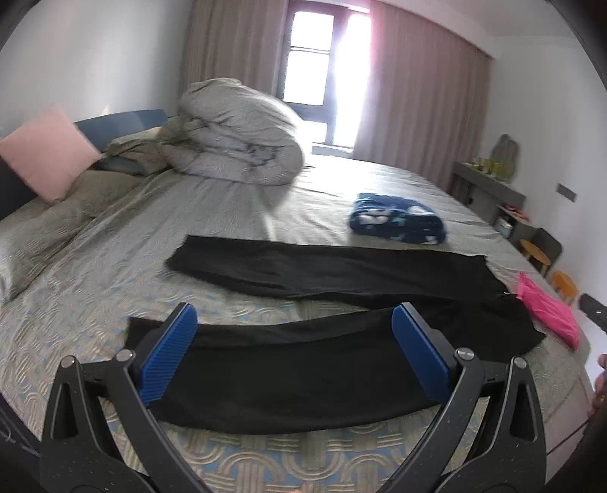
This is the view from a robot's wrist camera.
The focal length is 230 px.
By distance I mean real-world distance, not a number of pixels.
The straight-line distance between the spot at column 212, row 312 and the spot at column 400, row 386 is 300 mm.
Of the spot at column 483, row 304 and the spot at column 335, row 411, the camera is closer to the spot at column 335, row 411.
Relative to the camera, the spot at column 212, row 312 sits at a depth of 337 mm.
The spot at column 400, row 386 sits 245 mm from the camera.
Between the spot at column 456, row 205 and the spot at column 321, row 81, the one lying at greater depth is the spot at column 321, row 81.
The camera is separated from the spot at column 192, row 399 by 205 mm.
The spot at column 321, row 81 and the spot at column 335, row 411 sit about 2726 mm from each other.
